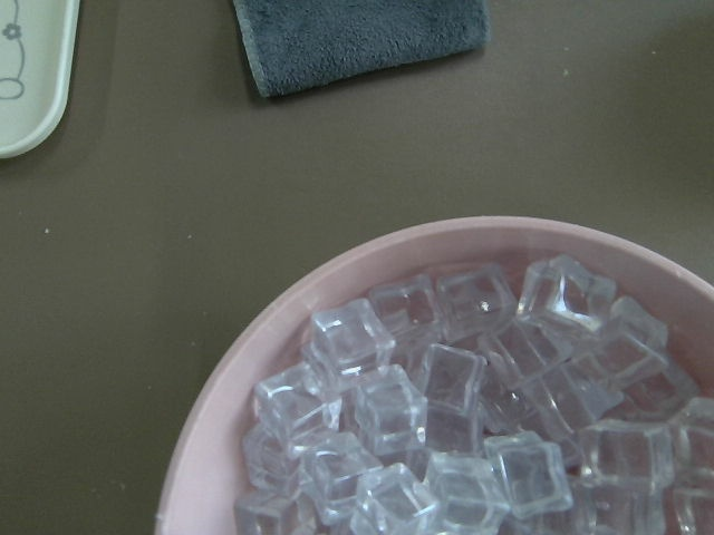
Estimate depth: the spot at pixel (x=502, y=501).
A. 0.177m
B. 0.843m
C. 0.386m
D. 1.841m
A.
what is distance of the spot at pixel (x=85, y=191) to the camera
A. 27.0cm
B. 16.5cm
A.
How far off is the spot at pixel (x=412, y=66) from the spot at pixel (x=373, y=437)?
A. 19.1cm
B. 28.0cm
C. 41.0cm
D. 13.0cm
A.
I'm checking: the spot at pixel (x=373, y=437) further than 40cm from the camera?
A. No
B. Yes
A.
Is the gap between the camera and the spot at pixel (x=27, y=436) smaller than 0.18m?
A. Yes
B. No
B.
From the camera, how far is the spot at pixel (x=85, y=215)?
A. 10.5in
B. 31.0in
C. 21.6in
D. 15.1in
A.
